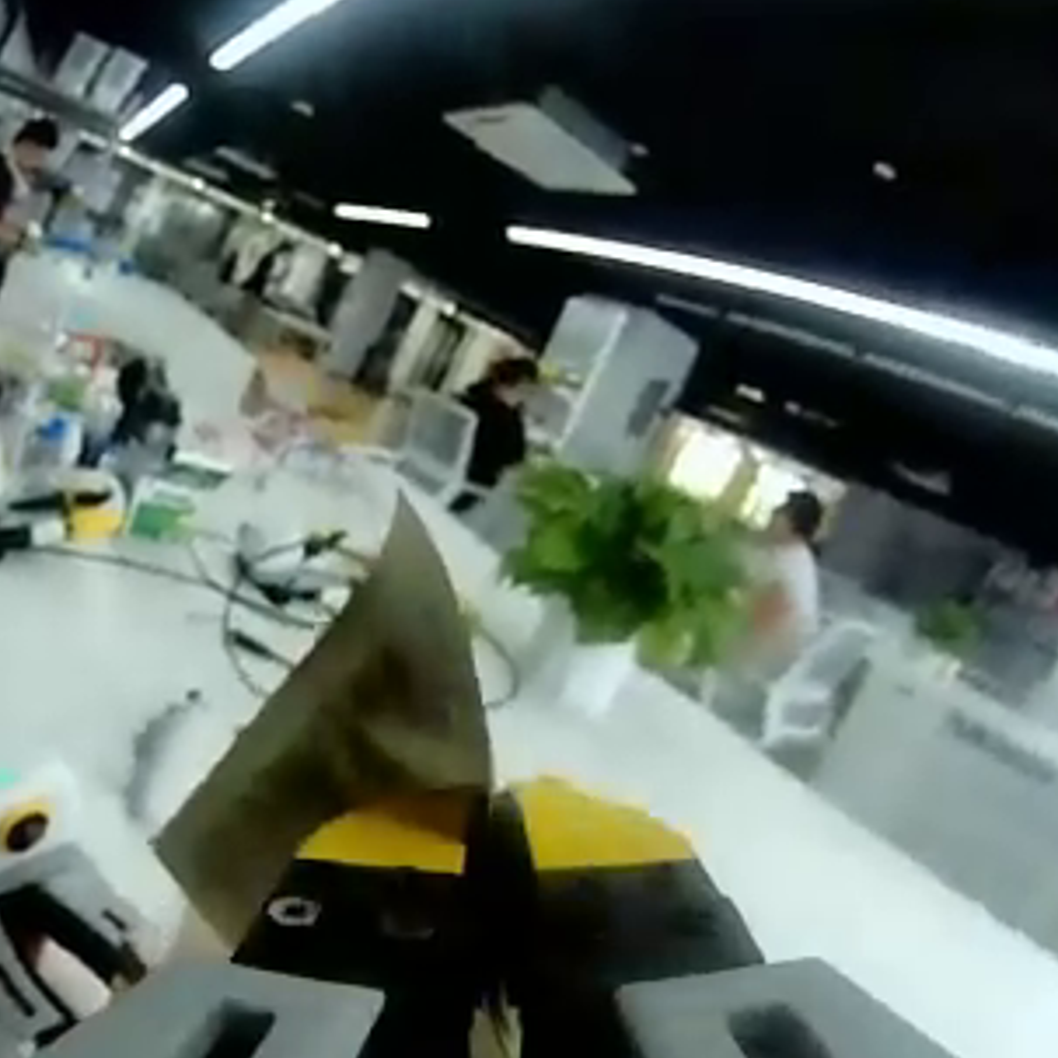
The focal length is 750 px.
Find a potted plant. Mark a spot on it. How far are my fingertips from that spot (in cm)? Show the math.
Where the fingertips would meet: pixel (547, 756), depth ≈ 12.8 cm
Potted plant: pixel (640, 560), depth ≈ 87.0 cm
Ahead = object depth − fingertip depth = 87.0 − 12.8 = 74.2 cm
Right of the fingertips ≈ 17.3 cm
Down from the fingertips ≈ 7.3 cm
Total distance = √(ahead² + right² + down²) = √(74.2² + 17.3² + 7.3²) = 76.5 cm
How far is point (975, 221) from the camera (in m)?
2.77
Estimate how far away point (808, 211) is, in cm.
355.7
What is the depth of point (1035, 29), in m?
1.59
